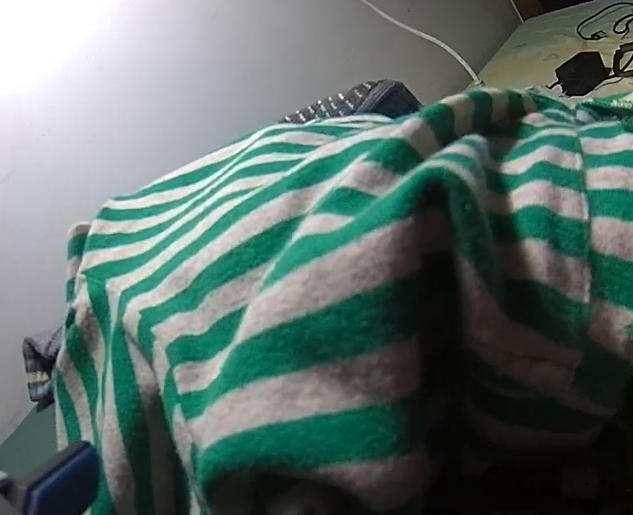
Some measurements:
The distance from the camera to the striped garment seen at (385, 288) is 4 inches.
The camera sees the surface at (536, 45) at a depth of 35 inches.
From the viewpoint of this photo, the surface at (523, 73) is 31 inches away.
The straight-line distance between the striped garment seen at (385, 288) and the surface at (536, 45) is 39 inches.
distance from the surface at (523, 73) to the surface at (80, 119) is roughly 26 inches
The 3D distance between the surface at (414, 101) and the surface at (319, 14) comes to 15 inches.
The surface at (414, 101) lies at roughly 16 inches from the camera.
